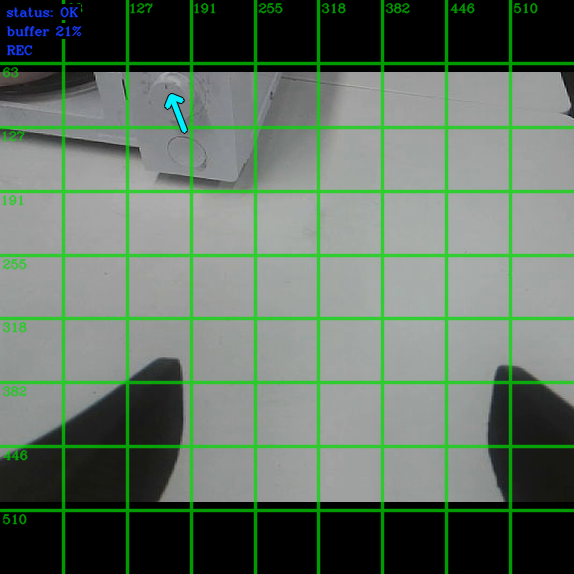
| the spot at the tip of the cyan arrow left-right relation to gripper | left |
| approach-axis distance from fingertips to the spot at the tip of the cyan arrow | 36.8 cm |
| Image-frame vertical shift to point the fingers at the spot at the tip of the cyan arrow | up |
